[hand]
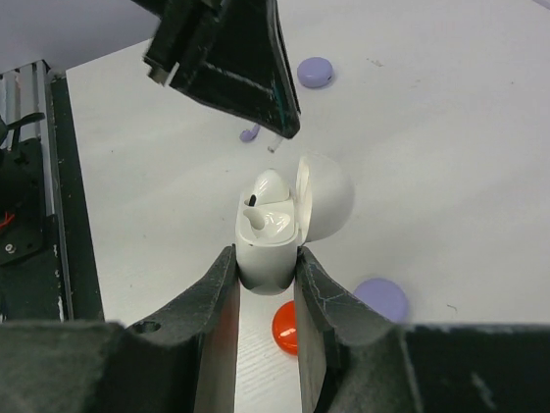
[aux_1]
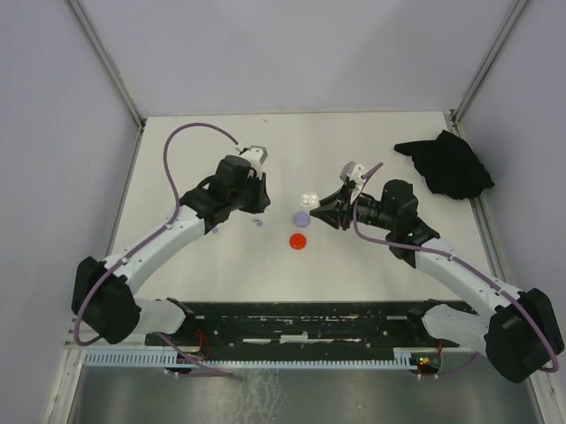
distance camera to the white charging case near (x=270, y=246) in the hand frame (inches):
4.5
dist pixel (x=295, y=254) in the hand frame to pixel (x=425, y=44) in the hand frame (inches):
21.0
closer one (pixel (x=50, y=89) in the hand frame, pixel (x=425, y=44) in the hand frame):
pixel (x=425, y=44) in the hand frame
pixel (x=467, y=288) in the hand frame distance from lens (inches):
13.7
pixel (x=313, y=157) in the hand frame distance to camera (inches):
5.1
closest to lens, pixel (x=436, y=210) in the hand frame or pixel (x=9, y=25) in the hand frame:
pixel (x=436, y=210) in the hand frame
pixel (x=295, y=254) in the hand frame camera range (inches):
4.8
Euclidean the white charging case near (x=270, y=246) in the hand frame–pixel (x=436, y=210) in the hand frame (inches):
13.0
